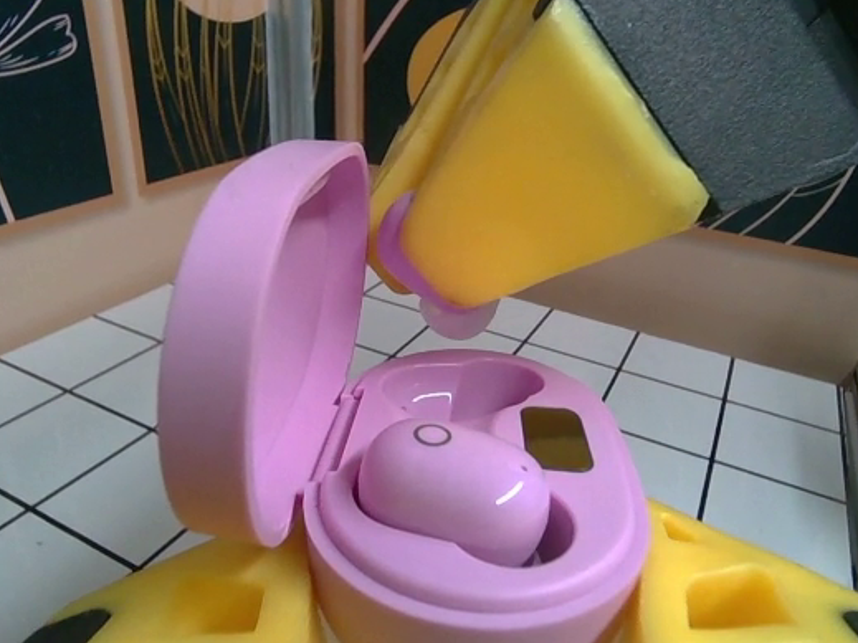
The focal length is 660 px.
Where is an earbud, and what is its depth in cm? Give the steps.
Pixel: (450, 481)
Edge pixels: (366, 453), (546, 519)
Span in the image = √((546 - 366)² + (519 - 453)²) = 192 px
Actual span ≈ 2.0 cm
Distance from the camera = focal length · actual span / span in the image = 660 · 2.0 / 192 = 6.9 cm
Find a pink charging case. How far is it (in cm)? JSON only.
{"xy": [440, 604], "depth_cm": 6.0}
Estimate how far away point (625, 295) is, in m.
0.781
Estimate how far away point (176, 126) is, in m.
0.726
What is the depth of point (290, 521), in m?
0.071
